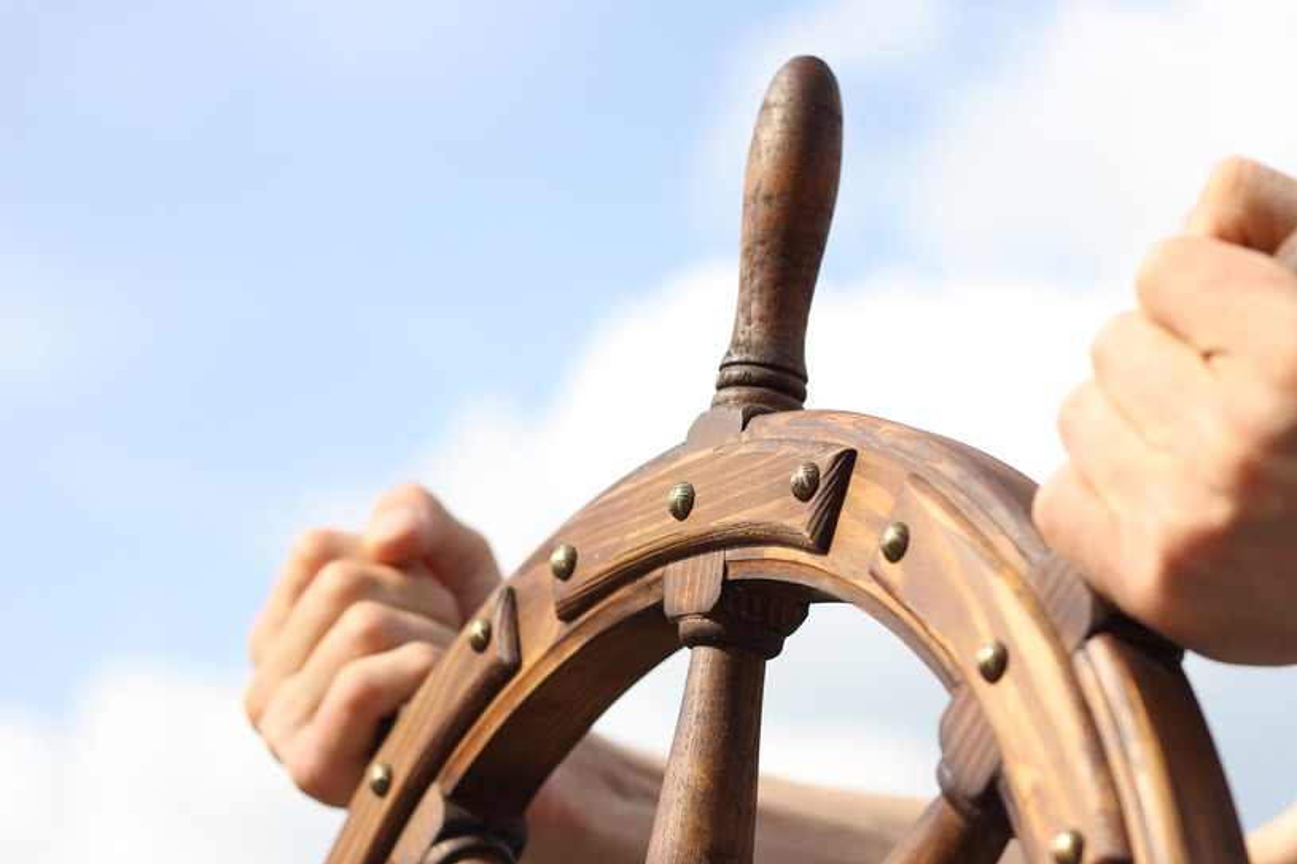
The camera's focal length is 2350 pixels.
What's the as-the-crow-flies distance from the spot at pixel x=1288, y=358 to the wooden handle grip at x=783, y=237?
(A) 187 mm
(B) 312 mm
B
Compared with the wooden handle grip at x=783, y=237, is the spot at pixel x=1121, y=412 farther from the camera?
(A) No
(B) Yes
A
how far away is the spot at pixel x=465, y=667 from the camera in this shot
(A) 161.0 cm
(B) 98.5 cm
B
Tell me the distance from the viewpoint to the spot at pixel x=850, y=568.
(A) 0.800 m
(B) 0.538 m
A
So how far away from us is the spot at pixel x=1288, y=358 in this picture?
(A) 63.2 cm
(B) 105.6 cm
A
